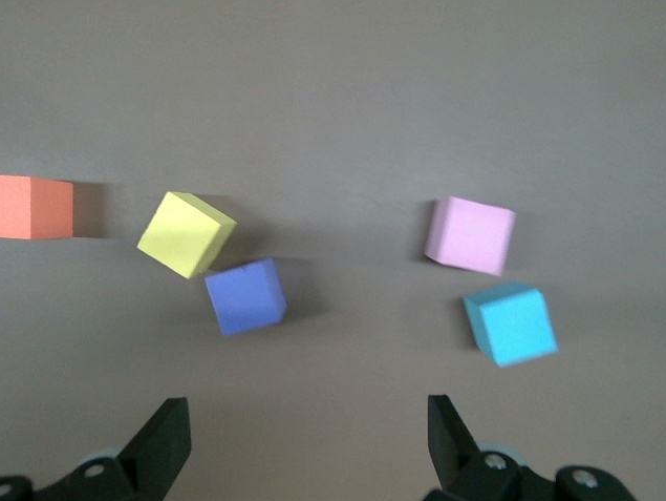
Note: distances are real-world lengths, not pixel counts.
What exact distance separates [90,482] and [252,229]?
35.6cm

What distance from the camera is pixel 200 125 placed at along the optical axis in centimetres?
43.3

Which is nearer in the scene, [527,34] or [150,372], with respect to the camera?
[527,34]

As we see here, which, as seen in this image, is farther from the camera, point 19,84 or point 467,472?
point 19,84

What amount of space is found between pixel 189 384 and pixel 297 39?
0.395m

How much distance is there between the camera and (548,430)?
45.5cm

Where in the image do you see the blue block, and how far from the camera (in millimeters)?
[510,322], 386 millimeters

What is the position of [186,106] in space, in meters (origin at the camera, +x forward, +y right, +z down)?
(0.432, -0.156, -0.153)

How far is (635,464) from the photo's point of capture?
1.496 feet

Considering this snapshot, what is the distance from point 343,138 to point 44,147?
1.065 feet

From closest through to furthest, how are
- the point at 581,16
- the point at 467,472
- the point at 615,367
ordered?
1. the point at 467,472
2. the point at 581,16
3. the point at 615,367

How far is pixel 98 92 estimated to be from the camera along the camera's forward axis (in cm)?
43.3

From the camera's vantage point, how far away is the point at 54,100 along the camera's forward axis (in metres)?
0.434

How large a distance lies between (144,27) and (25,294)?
0.320 metres

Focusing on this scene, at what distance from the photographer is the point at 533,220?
43.5cm

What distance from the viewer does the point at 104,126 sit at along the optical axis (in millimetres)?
436

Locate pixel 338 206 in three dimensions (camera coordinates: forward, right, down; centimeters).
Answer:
(43.8, 0.6, -4.7)

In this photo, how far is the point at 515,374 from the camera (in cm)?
45.1
